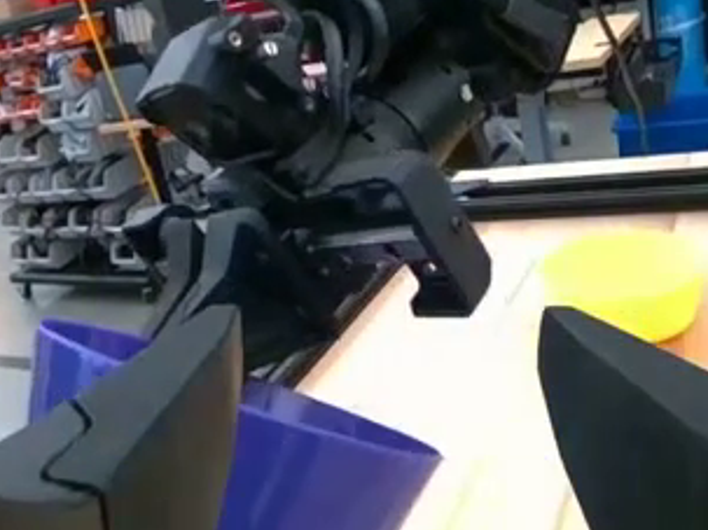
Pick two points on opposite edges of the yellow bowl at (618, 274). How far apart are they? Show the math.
True size ~ 11.6 cm
Edge pixels: (559, 250), (699, 302)
Apparent size = sqrt((699 - 559)**2 + (302 - 250)**2) = 149 px
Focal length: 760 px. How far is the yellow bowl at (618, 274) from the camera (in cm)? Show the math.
Distance = focal length * true size / apparent size = 760 * 11.6 / 149 = 59.2 cm
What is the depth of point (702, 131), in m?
2.224
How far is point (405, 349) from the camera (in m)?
0.603
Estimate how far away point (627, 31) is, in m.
2.266
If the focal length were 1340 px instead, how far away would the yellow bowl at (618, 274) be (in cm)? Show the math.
Distance = focal length * true size / apparent size = 1340 * 11.6 / 149 = 104.3 cm
